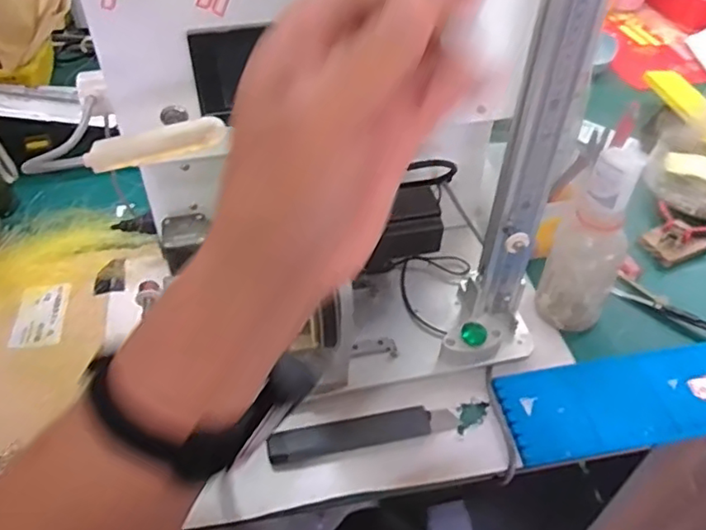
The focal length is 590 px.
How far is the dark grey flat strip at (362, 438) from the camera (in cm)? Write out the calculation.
Endpoints: (267, 451), (456, 416)
Real span ≈ 17.2 cm
Span in the image = √((456 - 267)² + (451 - 416)²) = 192 px
Depth = focal length · real span / span in the image = 590 · 17.2 / 192 = 52.9 cm
